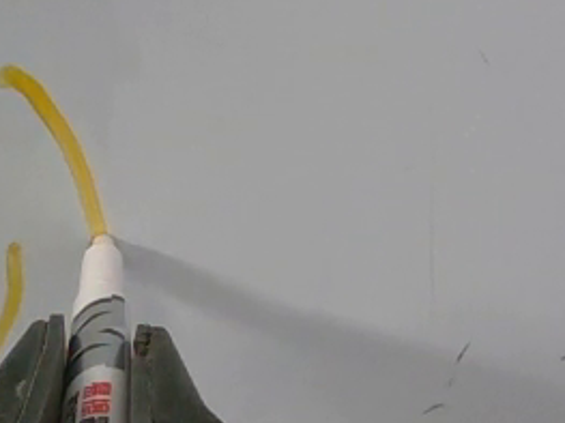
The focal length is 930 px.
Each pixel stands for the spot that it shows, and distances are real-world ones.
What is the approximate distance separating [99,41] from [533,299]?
0.387 feet

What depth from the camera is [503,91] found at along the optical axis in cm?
19.0

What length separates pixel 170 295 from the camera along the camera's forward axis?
0.639 ft

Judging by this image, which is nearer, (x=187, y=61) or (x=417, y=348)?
(x=187, y=61)

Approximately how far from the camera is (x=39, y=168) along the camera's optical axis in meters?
0.172

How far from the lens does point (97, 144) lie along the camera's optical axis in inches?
6.79

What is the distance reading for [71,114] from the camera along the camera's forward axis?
168 mm

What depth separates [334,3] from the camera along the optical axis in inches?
6.73

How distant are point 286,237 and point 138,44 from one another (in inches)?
2.10

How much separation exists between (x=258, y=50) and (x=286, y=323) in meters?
0.065

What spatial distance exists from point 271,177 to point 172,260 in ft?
0.087

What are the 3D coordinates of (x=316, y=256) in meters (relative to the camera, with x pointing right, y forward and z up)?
(0.006, 0.199, -0.010)

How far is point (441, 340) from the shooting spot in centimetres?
22.2

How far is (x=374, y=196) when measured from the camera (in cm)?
19.6

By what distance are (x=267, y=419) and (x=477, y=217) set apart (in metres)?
0.067

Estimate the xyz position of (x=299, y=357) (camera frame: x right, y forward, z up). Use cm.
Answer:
(0.3, 21.4, -3.3)

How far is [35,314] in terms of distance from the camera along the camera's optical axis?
0.619 feet

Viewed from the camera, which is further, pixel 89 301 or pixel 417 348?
pixel 417 348

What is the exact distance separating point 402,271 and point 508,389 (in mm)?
51

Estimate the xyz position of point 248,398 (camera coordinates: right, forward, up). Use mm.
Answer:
(-9, 216, -43)
